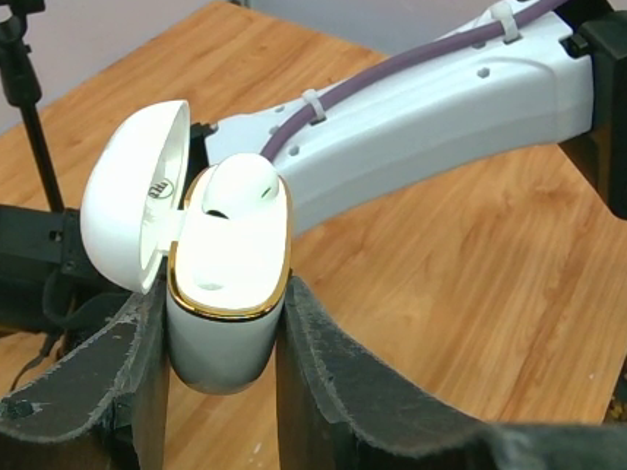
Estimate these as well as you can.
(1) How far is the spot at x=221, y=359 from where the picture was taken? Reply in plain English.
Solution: The spot at x=221, y=359 appears at a camera distance of 11.5 centimeters.
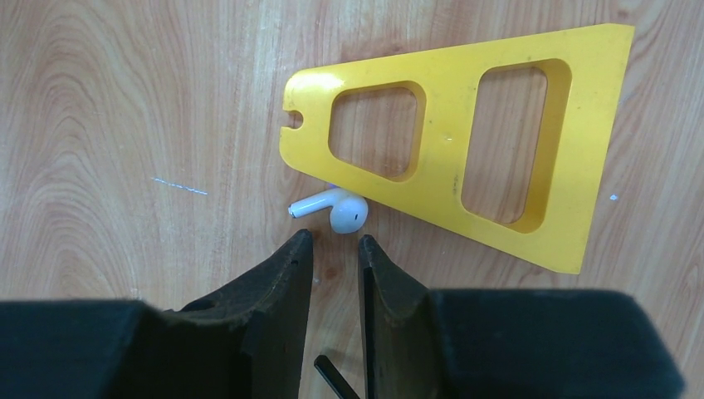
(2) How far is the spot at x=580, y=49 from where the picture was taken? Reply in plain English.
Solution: The spot at x=580, y=49 appears at a camera distance of 12.9 centimeters.
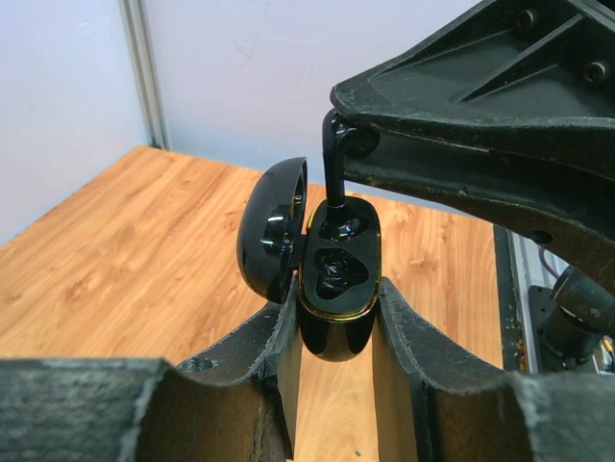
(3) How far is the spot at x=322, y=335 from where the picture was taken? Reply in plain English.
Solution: The spot at x=322, y=335 appears at a camera distance of 11.0 centimeters.
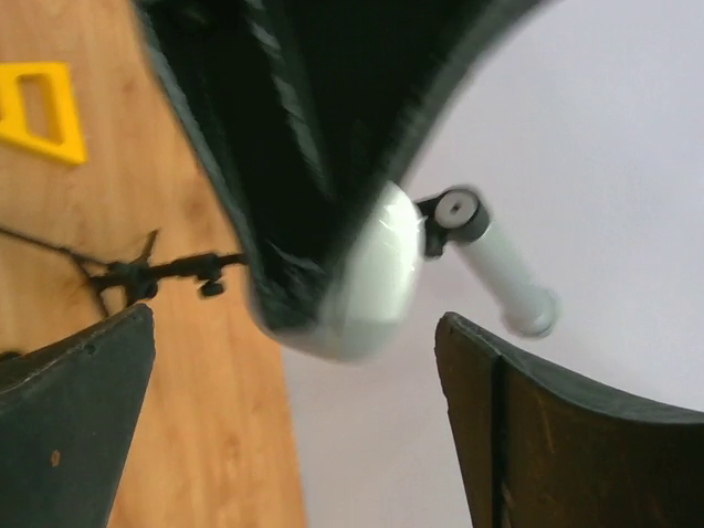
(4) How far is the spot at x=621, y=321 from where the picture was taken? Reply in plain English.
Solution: The spot at x=621, y=321 appears at a camera distance of 58.2 centimeters.
